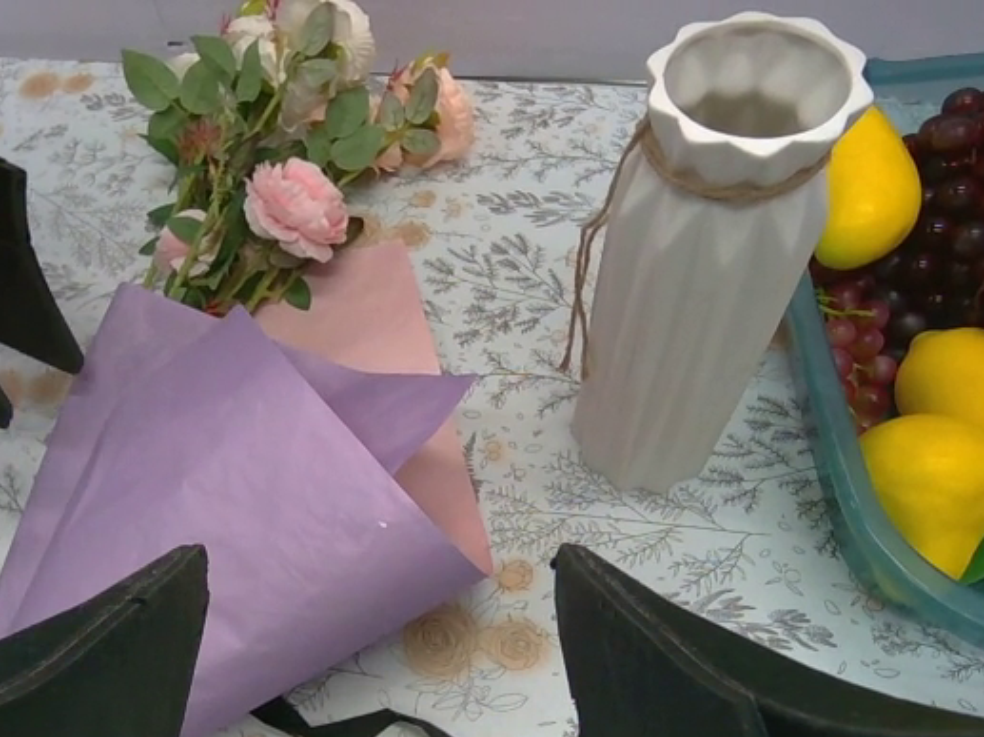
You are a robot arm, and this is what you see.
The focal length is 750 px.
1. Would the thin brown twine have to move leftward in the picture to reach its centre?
yes
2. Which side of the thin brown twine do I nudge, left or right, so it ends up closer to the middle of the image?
right
